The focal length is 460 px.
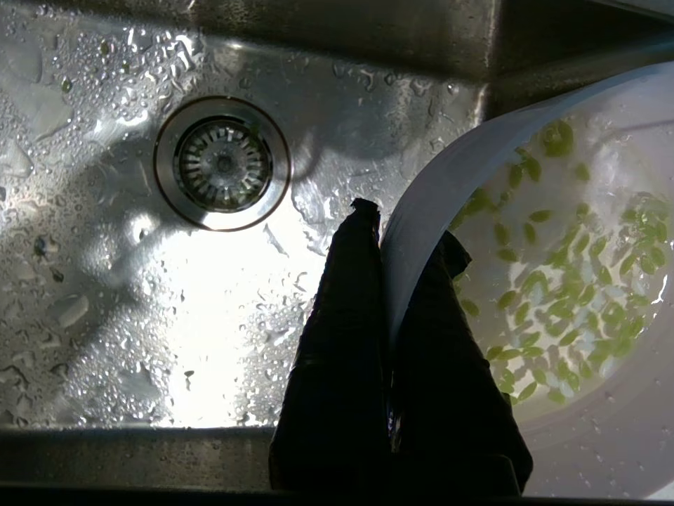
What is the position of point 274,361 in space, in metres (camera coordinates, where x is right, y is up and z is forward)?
(-0.064, -0.110, 0.460)

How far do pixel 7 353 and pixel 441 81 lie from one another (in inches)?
18.40

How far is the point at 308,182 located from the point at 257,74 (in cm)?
10.1

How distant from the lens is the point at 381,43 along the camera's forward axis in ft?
1.29

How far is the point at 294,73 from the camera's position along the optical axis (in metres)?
0.39

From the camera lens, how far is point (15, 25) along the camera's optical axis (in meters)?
0.35

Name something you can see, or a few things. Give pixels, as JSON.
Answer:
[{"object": "bowl", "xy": [673, 422]}]

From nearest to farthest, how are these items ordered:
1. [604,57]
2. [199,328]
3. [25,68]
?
[604,57] → [25,68] → [199,328]

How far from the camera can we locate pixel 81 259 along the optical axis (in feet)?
1.32

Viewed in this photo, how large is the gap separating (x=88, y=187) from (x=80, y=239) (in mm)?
47

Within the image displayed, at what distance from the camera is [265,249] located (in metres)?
0.43

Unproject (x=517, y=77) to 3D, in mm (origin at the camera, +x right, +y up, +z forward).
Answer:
(145, 141, 369)

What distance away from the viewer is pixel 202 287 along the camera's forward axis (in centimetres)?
42.8

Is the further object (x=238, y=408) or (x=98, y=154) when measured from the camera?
(x=238, y=408)

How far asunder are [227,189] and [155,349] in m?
0.17

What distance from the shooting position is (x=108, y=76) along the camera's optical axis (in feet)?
1.21

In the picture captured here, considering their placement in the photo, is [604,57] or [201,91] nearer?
[604,57]

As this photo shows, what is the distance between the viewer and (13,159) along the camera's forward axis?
372 mm
